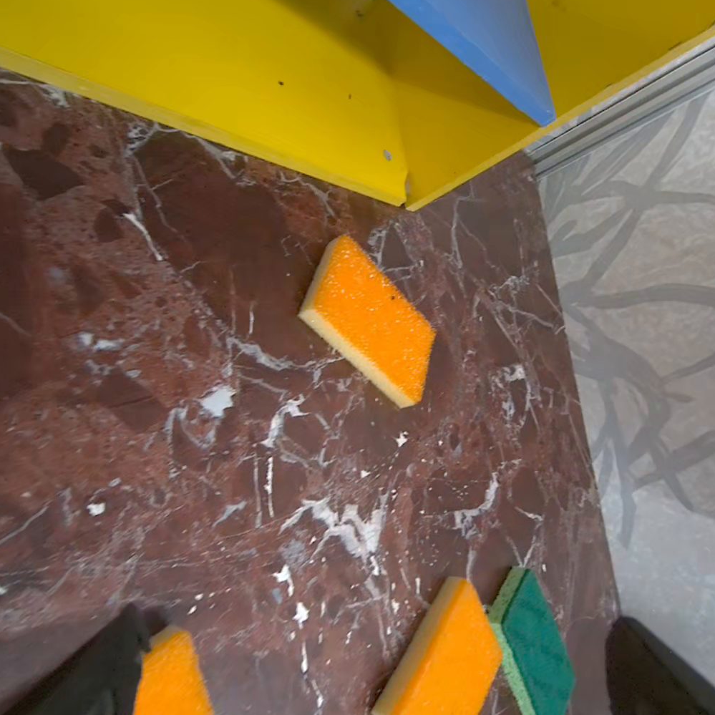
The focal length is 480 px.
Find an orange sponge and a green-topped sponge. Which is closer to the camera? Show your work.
Orange sponge: pixel (358, 309), depth: about 34.3 cm
Green-topped sponge: pixel (540, 673), depth: about 41.3 cm
Depths: 34.3 < 41.3
Closer: orange sponge
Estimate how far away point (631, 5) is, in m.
0.323
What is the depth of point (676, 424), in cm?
66.9
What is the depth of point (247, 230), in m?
0.312
